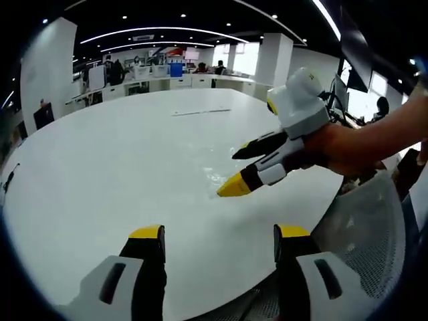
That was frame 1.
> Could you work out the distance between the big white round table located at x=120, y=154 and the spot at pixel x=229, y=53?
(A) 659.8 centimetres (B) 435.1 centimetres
A
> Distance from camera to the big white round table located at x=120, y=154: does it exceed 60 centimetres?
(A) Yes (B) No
B
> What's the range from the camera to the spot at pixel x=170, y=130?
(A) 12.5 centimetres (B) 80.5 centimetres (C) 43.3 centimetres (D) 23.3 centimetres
C
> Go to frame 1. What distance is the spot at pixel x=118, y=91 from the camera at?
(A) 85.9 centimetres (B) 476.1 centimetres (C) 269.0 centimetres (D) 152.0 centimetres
D
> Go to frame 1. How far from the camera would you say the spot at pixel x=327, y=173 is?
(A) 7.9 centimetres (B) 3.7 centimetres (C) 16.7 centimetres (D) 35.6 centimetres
D
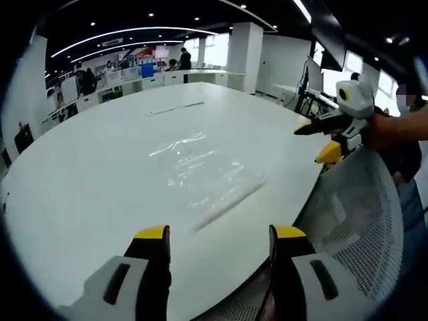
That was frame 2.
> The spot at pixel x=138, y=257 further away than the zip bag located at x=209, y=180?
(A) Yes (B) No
B
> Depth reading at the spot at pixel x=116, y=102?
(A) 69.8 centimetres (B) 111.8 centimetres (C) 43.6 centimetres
A
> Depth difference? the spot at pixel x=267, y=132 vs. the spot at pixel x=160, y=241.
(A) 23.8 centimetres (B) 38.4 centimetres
B
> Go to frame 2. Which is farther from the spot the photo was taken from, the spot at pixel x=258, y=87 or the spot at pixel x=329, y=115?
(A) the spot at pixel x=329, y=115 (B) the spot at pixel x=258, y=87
B
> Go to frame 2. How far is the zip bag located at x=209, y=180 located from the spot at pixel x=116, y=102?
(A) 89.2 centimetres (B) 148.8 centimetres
A
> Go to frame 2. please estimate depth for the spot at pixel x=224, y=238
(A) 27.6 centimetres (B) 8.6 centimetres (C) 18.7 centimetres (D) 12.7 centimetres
C
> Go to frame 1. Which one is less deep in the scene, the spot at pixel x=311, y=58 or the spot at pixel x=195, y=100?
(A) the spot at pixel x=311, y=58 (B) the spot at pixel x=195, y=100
B
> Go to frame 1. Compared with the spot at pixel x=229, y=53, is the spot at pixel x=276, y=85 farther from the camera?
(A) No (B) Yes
A
